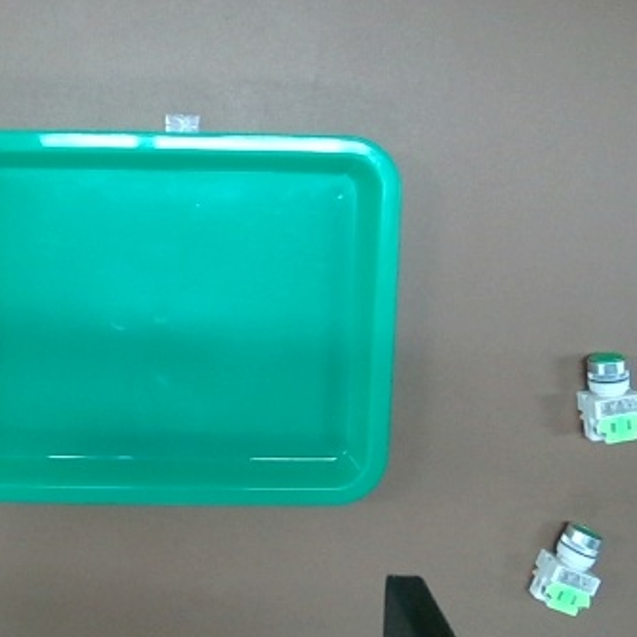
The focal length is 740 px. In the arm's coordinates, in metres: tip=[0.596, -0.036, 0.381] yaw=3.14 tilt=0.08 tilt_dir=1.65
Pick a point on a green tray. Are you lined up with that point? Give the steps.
Green tray: at (157, 143)
Where the gripper would land: (197, 306)
Error right in the picture ≈ -0.023 m
Error up in the picture ≈ 0.116 m
Picture right, in the arm's axes = (cos(yaw), sin(yaw)) = (cos(3.14), sin(3.14)) = (-1.000, 0.002)
Picture up, in the arm's axes = (-sin(yaw), cos(yaw)) = (-0.002, -1.000)
Move = error right × picture right + error up × picture up = -0.023 × (-1.000, 0.002) + 0.116 × (-0.002, -1.000) = (0.023, -0.116) m
New position = tip + move = (0.596, -0.036) + (0.023, -0.116) = (0.619, -0.152) m
Length of the move = √(0.023² + (-0.116)²) = 0.118 m
Lined up (within 0.02 m)? 0.118 ≥ 0.02, so no
